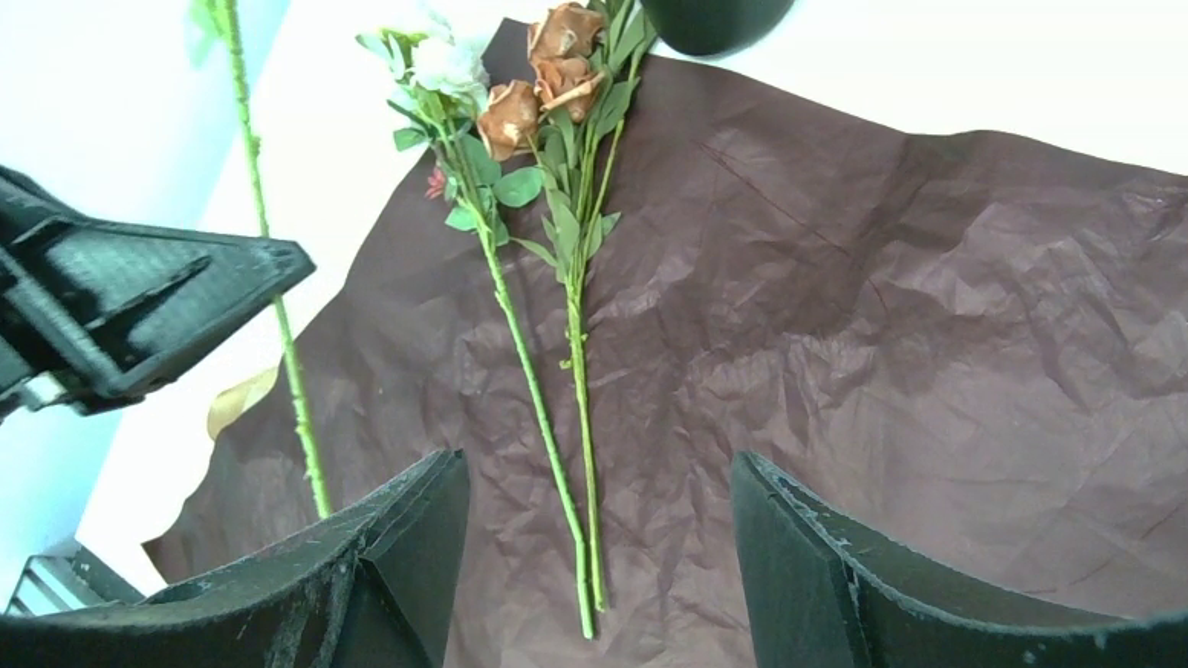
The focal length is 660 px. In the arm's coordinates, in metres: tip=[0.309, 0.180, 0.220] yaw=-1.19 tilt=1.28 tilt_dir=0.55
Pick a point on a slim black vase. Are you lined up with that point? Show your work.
Slim black vase: pixel (731, 29)
Where the gripper would land, going straight down: (804, 547)
Error right in the picture ≈ -0.004 m
Error up in the picture ≈ 0.301 m
Picture right, in the arm's axes = (cos(yaw), sin(yaw)) = (cos(-1.19), sin(-1.19)) = (0.372, -0.928)
Picture up, in the arm's axes = (-sin(yaw), cos(yaw)) = (0.928, 0.372)
Move = error right × picture right + error up × picture up = -0.004 × (0.372, -0.928) + 0.301 × (0.928, 0.372) = (0.278, 0.116) m
Goal = tip + move = (0.309, 0.180) + (0.278, 0.116) = (0.587, 0.296) m
Length of the move = √(0.278² + 0.116²) = 0.301 m
Lined up (within 0.02 m)? 0.301 ≥ 0.02, so no
